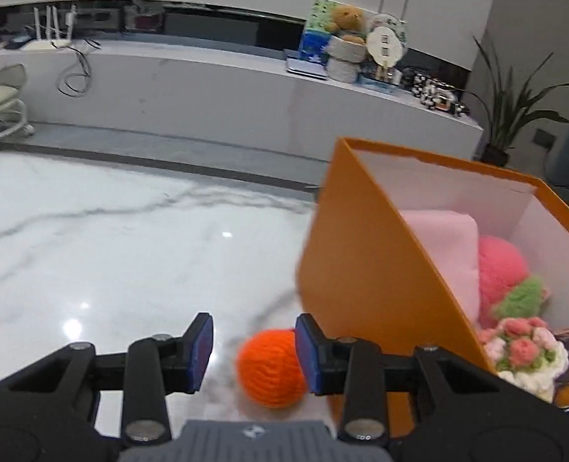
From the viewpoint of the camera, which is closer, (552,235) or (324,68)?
(552,235)

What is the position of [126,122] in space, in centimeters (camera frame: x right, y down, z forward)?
(-59.8, -41.8, 130.2)

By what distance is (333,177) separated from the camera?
0.754ft

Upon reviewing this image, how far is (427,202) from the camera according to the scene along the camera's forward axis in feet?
0.865

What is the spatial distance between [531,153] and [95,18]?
2.244 meters

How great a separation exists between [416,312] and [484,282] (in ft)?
0.484

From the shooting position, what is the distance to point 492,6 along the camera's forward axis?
4.098 ft

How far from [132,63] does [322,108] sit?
2.326 feet

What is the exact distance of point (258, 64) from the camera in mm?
1297

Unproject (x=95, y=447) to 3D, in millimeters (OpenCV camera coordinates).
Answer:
(-31, 36, 49)

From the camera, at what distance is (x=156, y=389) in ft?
0.234

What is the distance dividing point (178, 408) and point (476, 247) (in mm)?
227

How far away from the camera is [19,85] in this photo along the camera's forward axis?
41.95 inches

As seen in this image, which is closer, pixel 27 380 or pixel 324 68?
pixel 27 380

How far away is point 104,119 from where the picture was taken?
1284mm

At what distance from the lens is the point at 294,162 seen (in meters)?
1.378

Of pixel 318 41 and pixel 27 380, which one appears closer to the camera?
pixel 27 380

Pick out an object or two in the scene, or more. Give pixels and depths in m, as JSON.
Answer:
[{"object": "marble table", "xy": [63, 257], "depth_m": 0.253}, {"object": "pink yarn ball", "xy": [503, 272], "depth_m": 0.254}, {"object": "orange box", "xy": [363, 257], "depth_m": 0.189}, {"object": "orange yarn ball", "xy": [268, 369], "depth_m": 0.150}]
